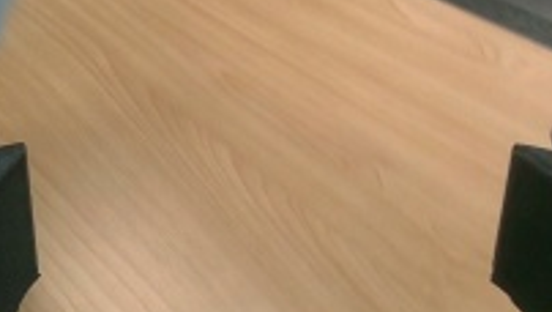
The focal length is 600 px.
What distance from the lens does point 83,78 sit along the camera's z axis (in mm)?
450

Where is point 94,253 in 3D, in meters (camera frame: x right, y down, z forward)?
(-0.107, 0.057, 0.339)

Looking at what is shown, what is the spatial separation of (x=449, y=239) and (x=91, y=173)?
226 millimetres

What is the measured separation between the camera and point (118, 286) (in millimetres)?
325

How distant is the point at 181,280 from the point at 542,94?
0.995 ft

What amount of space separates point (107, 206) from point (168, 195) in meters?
0.038

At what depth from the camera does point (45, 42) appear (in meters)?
0.481

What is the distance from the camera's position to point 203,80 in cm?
45.4

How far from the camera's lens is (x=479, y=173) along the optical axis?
401 millimetres

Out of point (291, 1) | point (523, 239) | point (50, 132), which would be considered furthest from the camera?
point (291, 1)

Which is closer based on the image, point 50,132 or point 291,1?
point 50,132

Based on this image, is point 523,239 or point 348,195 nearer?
point 523,239

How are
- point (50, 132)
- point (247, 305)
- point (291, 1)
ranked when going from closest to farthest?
point (247, 305)
point (50, 132)
point (291, 1)

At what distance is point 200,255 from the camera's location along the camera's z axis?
1.124 ft

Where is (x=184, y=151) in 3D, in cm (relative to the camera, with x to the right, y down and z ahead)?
(-6.3, -0.3, 40.0)

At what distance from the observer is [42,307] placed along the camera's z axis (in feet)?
1.022

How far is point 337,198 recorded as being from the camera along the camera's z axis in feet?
1.241

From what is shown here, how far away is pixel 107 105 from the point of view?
0.429 m

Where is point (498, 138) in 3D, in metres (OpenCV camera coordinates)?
(0.151, -0.012, 0.425)

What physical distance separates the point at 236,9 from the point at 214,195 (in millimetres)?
217

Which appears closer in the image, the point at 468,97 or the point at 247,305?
the point at 247,305

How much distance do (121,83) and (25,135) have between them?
83mm

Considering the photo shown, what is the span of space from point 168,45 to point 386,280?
0.264m
